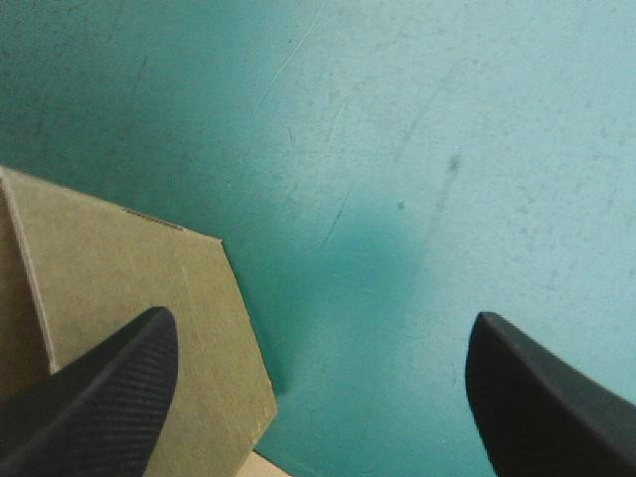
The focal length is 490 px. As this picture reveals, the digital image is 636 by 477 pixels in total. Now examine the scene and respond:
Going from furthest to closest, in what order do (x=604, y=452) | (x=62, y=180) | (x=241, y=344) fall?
1. (x=62, y=180)
2. (x=241, y=344)
3. (x=604, y=452)

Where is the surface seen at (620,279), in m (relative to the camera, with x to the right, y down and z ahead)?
(0.167, 0.035, 0.272)

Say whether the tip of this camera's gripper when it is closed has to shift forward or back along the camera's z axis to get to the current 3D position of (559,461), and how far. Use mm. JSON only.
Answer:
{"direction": "back", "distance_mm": 42}

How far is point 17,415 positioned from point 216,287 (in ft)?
0.584

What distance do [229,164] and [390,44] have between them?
117mm

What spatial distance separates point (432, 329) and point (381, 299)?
0.110 feet

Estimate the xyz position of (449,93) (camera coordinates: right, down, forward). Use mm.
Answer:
(75, -69, 280)

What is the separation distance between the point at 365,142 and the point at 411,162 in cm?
2.9

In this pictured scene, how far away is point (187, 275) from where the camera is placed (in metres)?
0.217

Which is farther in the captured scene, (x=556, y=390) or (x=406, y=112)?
(x=406, y=112)

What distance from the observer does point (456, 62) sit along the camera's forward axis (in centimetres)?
28.0

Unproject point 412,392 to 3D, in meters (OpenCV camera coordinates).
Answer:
(0.055, 0.101, 0.284)

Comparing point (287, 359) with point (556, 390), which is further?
point (287, 359)

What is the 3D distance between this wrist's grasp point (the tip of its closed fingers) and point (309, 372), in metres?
0.177

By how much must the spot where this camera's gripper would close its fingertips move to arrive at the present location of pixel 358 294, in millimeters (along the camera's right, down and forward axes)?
(23, 14, 164)

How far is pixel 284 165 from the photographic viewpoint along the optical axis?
0.290 meters

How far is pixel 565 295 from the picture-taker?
0.275 meters

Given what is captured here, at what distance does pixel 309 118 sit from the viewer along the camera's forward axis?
288 mm

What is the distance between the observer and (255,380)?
26.2 cm

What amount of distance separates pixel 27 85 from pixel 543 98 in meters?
0.304

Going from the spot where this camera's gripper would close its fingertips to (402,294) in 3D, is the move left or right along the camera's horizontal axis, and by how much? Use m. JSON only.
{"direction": "right", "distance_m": 0.048}

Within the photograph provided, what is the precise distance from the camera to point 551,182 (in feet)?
0.903

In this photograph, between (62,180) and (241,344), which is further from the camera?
(62,180)

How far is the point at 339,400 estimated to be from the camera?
0.945ft

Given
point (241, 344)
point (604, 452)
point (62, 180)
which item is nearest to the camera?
point (604, 452)

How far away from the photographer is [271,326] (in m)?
0.291

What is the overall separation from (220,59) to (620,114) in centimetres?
22.8
